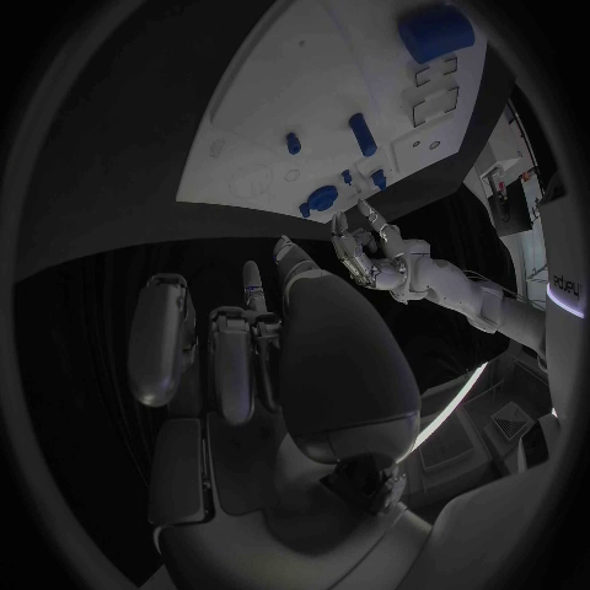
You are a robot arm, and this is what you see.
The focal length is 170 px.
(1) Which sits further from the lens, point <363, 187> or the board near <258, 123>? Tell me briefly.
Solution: Point <363, 187>.
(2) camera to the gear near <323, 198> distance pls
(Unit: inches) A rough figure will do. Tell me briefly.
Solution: About 11 inches.
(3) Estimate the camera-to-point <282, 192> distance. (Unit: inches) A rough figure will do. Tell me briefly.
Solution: 10 inches from the camera.
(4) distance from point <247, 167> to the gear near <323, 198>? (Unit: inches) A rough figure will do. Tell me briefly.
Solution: It's about 6 inches.
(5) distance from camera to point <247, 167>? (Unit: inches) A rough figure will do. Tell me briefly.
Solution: Point <247, 167> sits about 7 inches away.
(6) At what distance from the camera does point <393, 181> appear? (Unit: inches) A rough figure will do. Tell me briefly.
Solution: Depth: 12 inches.
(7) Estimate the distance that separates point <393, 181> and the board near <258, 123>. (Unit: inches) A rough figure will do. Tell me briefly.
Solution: About 13 inches apart.
